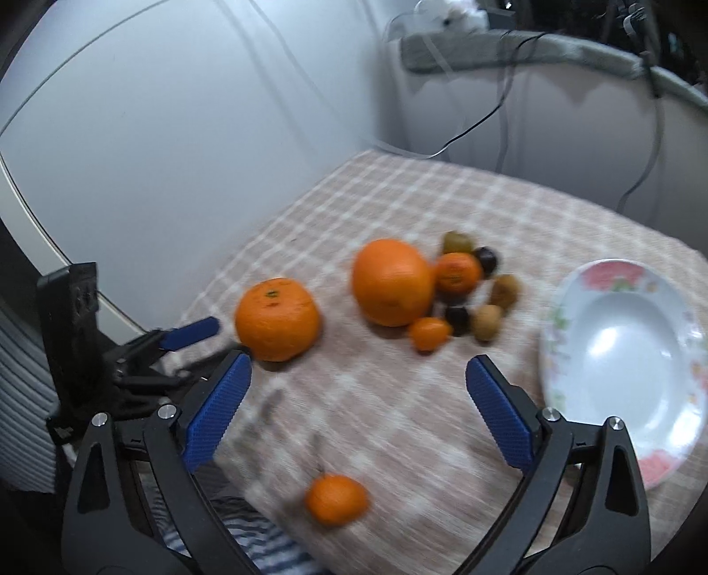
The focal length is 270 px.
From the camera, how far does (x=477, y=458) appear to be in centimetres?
13.2

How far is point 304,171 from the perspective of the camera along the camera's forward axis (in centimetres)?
40.7

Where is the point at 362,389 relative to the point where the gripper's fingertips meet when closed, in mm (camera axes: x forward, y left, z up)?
(60, -4, -44)

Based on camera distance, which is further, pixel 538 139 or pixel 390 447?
pixel 538 139

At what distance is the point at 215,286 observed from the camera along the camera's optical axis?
32.5 centimetres

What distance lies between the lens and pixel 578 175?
1.071 ft

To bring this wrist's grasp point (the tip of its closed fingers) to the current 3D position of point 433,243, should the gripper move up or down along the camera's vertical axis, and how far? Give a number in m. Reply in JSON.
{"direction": "up", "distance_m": 0.072}

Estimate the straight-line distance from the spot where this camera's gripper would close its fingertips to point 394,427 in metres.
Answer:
0.076

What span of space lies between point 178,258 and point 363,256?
266 millimetres

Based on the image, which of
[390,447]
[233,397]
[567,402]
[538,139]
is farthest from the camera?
[538,139]

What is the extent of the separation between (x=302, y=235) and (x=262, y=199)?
100mm

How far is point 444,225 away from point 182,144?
328 millimetres

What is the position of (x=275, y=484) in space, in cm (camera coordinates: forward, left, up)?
(15.2, 5.9, -15.0)

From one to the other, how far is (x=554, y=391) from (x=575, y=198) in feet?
0.851

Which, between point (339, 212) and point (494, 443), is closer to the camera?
point (494, 443)

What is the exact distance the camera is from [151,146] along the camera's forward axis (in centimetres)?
22.8

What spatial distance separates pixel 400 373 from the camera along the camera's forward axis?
0.620ft

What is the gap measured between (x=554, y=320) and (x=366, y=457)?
154 millimetres

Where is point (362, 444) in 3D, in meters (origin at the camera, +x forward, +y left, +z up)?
(0.161, -0.004, -0.112)

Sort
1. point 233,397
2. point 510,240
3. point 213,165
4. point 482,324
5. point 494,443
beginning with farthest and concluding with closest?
point 213,165, point 510,240, point 482,324, point 494,443, point 233,397

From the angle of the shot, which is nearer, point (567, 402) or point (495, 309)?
point (567, 402)

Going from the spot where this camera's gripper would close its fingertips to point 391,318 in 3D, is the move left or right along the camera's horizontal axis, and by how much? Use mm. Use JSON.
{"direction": "right", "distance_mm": 24}

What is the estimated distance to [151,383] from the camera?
0.363 feet

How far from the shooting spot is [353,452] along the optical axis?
15.9 centimetres

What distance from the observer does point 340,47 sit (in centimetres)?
34.0

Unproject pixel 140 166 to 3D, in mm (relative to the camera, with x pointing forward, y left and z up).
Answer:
(228, 258, 136)

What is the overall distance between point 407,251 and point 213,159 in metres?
0.281
